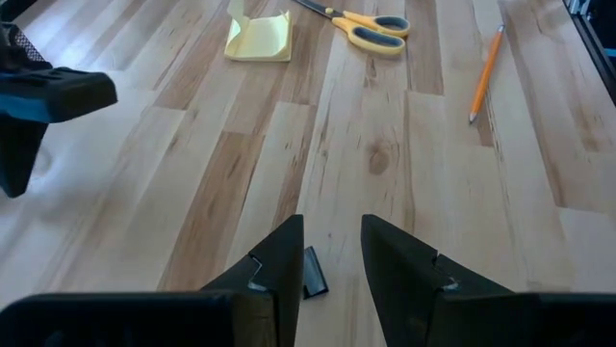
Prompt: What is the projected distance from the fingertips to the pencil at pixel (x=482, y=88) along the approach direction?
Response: roughly 0.266 metres

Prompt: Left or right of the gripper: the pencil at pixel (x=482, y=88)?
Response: right

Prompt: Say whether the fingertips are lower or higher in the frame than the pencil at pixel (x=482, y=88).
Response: lower

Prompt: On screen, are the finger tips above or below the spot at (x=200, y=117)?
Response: below

